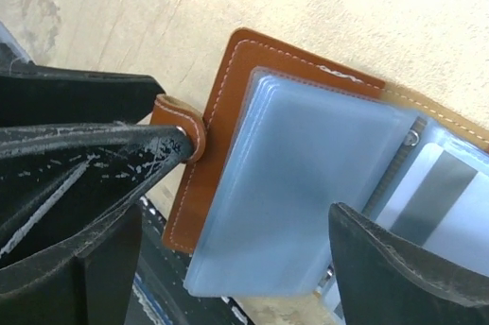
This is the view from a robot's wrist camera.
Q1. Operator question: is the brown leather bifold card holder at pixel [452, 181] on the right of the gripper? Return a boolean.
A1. True

